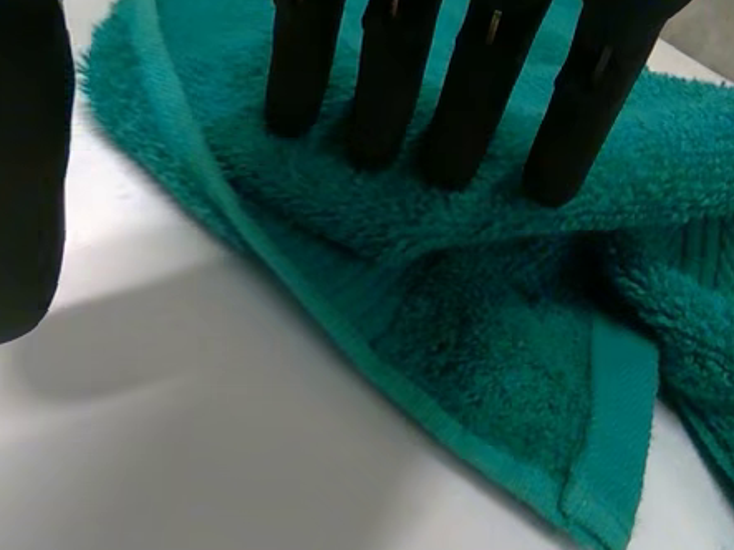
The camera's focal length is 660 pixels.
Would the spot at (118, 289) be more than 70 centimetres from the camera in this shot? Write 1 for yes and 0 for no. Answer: 0
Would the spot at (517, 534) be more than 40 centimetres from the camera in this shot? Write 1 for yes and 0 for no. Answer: 0
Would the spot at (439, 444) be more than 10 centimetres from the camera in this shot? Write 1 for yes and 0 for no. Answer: 1
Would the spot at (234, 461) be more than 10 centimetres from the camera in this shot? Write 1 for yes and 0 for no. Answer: 1
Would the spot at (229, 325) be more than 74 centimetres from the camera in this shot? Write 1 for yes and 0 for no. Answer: 0
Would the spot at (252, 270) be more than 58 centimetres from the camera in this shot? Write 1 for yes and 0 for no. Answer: 0
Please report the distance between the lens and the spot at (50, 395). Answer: 28.4 centimetres.
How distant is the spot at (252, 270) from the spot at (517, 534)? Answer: 19.1 centimetres.
